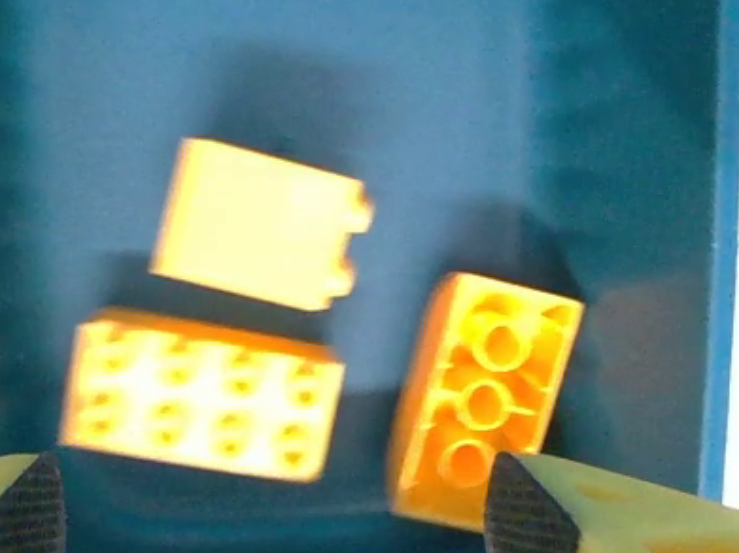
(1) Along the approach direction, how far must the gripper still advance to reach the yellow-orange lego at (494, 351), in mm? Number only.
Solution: 85
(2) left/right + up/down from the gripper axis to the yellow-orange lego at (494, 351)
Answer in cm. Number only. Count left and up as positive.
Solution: [-5.7, -4.2]
